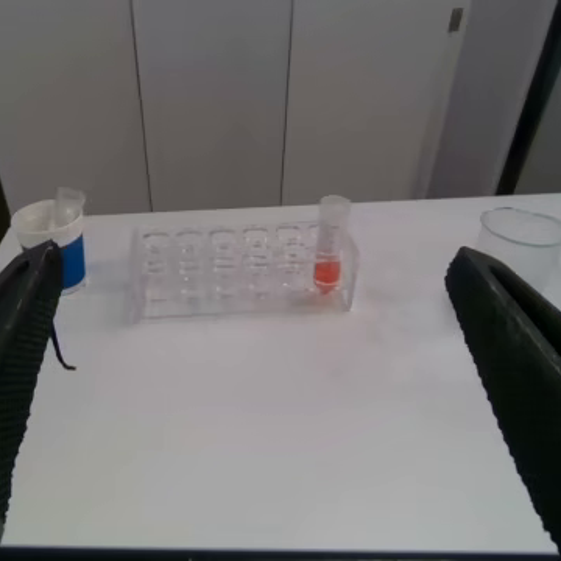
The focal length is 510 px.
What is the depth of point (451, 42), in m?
1.043
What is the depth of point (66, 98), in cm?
125.4
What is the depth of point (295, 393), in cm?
46.1
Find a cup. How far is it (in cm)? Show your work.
Location: (49, 218)
Endpoints: (42, 201), (83, 281)
Apparent span = sqrt((83 - 42)^2 + (281 - 201)^2) = 90 px
Physical span: about 10.4 cm
Depth = focal length * physical span / apparent span = 510 * 10.4 / 90 = 58.9 cm
